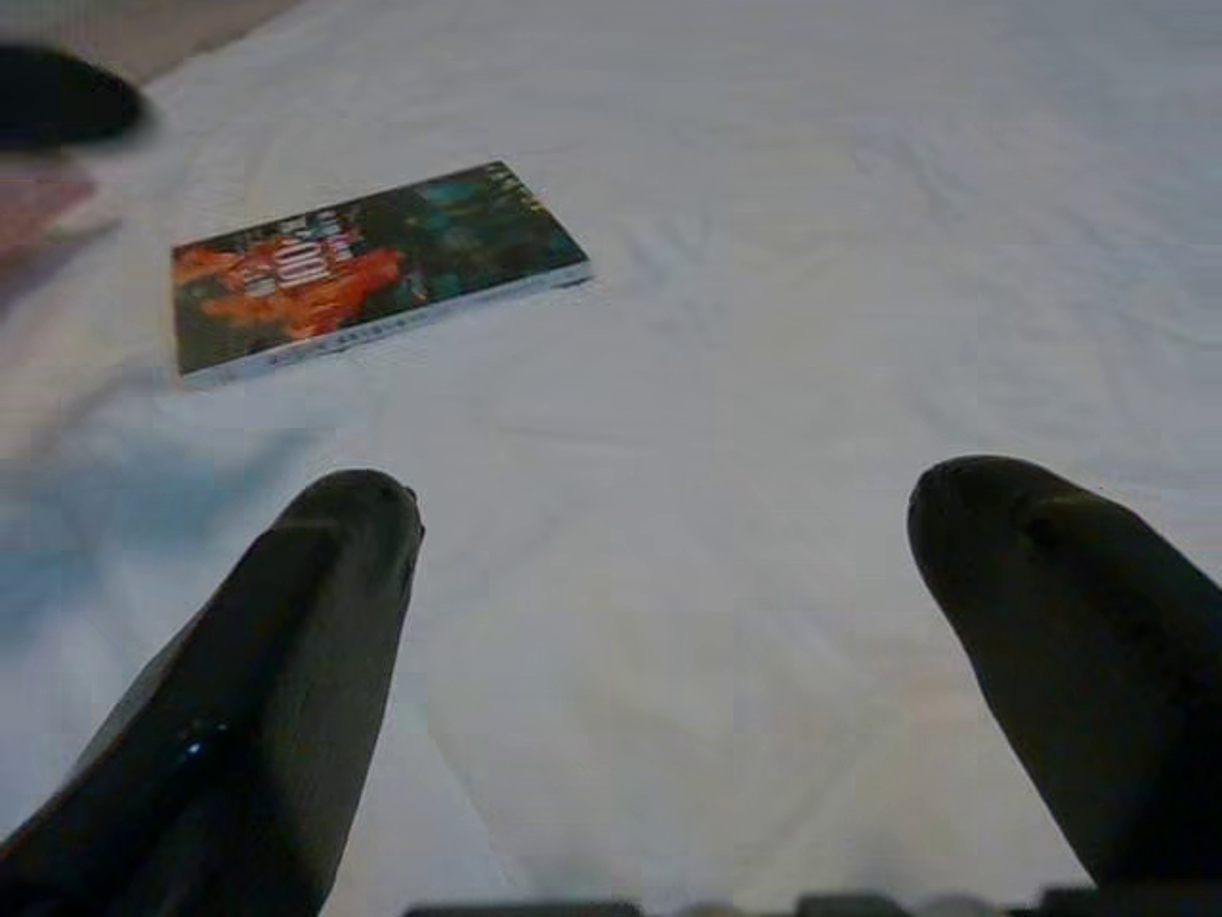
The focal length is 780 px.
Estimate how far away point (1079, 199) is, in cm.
41.9
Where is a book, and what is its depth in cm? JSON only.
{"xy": [287, 291], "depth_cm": 39.4}
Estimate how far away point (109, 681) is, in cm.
24.7
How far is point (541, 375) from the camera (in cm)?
33.7
